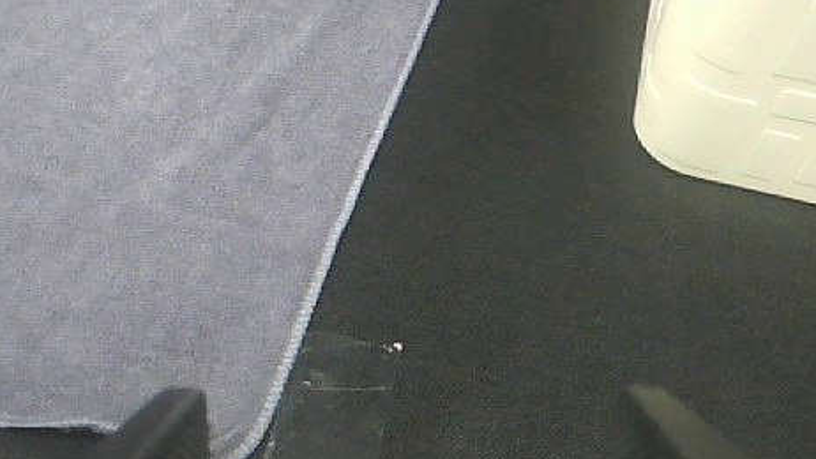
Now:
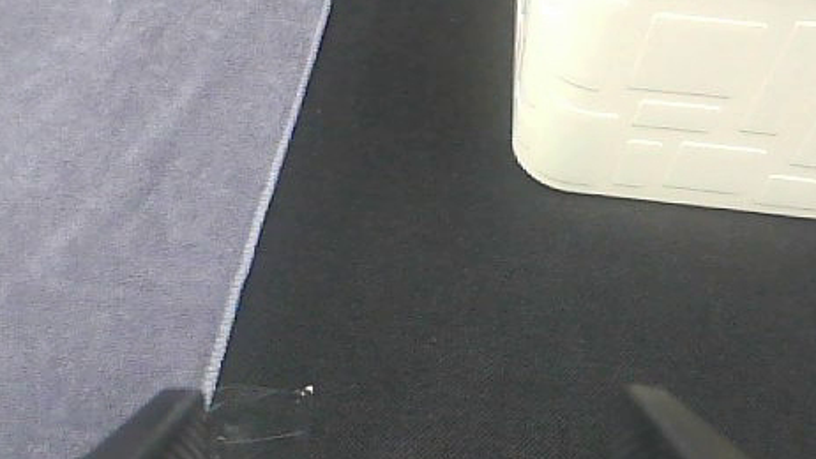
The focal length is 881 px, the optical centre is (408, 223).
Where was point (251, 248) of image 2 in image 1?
[354, 196]
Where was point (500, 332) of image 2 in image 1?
[598, 314]
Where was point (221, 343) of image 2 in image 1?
[315, 288]
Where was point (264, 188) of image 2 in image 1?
[372, 136]
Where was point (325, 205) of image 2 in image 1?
[432, 161]
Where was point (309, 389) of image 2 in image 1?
[398, 346]
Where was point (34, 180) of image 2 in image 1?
[150, 103]
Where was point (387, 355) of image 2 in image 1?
[479, 323]
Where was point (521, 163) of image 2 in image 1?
[641, 140]
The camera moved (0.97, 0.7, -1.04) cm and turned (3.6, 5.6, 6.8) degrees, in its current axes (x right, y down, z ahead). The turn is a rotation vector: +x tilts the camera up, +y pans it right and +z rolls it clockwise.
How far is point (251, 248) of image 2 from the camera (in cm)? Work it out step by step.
In image 1: (354, 196)
Lens distortion: small
Corrected for the turn = (354, 196) rotated by (-3.6, -5.6, -6.8) degrees = (267, 263)
Parallax in x = 267 − 251 = 16 px
Pixels from centre = 267 − 408 = -141 px
Depth = (focal length × move right − pixels from centre × move ahead) / parallax = (881 × 0.97 − (-141) × (-1.04)) / 16 = (854.57 − 146.64) / 16 = 707.93 / 16 = 44.2 cm
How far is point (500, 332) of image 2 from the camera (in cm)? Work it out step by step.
In image 1: (598, 314)
Lens distortion: small
Corrected for the turn = (598, 314) rotated by (-3.6, -5.6, -6.8) degrees = (523, 350)
Parallax in x = 523 − 500 = 23 px
Pixels from centre = 523 − 408 = 115 px
Depth = (focal length × move right − pixels from centre × move ahead) / parallax = (881 × 0.97 − 115 × (-1.04)) / 23 = (854.57 − (-119.6)) / 23 = 974.17 / 23 = 42.4 cm
